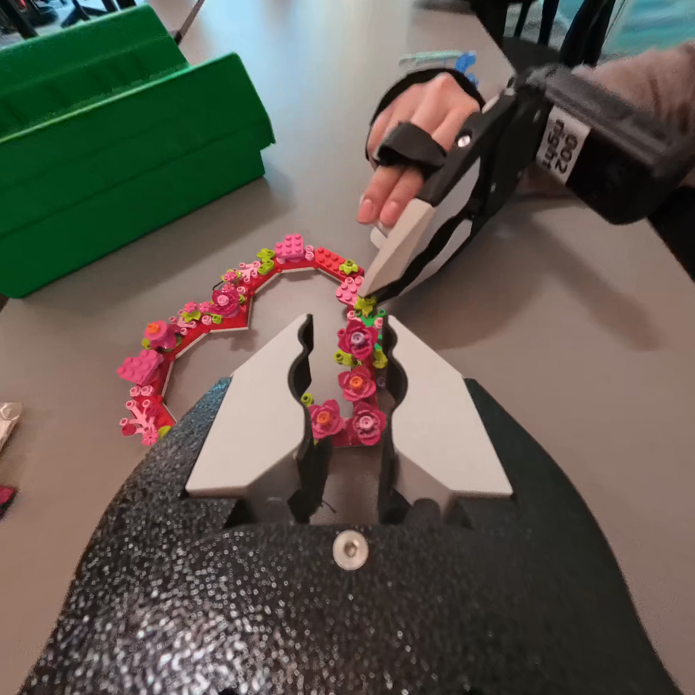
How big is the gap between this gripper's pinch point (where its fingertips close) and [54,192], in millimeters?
260

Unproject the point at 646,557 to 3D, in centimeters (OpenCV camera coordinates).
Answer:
(15.0, 10.6, 14.7)

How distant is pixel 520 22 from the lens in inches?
44.92

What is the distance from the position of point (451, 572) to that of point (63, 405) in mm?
276

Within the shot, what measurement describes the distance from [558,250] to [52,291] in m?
0.448

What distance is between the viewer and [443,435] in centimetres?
7.5

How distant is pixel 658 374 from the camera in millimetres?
189

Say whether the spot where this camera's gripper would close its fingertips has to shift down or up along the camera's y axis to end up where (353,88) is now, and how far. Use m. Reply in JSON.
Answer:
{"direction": "up", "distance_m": 0.357}

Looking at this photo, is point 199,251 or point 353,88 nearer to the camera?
point 199,251

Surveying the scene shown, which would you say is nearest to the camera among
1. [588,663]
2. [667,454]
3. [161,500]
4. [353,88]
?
[588,663]

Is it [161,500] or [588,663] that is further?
[161,500]

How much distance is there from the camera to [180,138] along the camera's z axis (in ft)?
0.820

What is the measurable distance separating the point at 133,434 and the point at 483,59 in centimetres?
66.7

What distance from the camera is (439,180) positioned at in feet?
0.531

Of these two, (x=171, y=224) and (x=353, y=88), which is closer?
(x=171, y=224)

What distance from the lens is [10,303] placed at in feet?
0.862

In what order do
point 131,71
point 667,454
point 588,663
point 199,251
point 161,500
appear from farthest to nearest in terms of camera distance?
1. point 131,71
2. point 199,251
3. point 667,454
4. point 161,500
5. point 588,663

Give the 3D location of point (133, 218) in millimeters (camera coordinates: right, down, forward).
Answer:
(-202, -121, 274)

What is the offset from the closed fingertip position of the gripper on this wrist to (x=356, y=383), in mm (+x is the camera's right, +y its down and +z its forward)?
(5, 36, 22)

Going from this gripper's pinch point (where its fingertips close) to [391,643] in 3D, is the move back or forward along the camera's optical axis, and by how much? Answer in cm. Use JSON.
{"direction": "back", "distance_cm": 11.2}

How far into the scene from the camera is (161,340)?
0.205 metres

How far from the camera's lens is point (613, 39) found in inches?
81.93

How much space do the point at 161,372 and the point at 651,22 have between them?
155.56 inches

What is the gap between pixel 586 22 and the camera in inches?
21.33

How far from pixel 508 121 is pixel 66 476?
0.341 m

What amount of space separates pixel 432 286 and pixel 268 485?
208 mm

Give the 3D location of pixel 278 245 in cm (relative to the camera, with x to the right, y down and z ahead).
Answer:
(-5.7, -8.4, 24.1)
